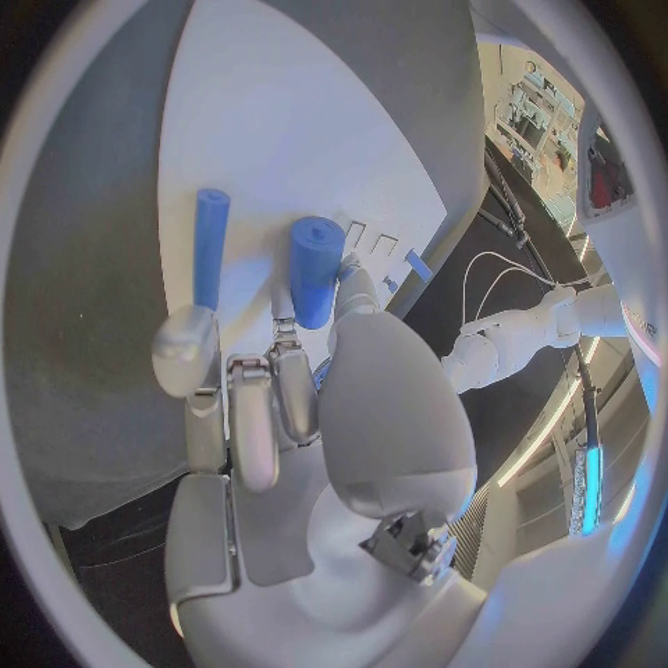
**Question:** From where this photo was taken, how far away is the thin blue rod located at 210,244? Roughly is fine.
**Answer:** 0.07 metres

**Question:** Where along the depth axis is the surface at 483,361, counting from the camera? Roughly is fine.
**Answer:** 0.28 metres

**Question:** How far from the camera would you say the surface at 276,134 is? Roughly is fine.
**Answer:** 0.06 metres

